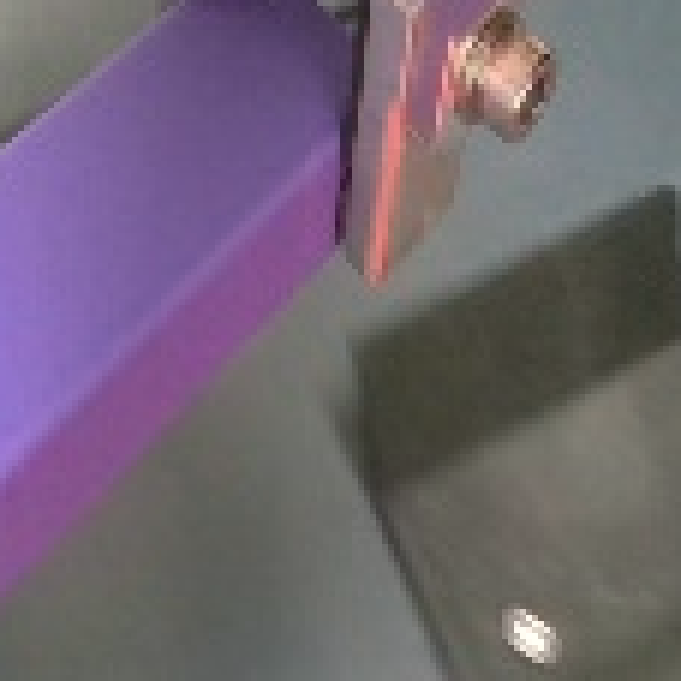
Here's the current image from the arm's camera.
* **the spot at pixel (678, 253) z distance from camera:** 32cm
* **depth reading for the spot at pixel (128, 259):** 14cm
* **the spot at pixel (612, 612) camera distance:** 29cm
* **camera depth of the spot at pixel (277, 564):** 28cm
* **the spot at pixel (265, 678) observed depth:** 27cm
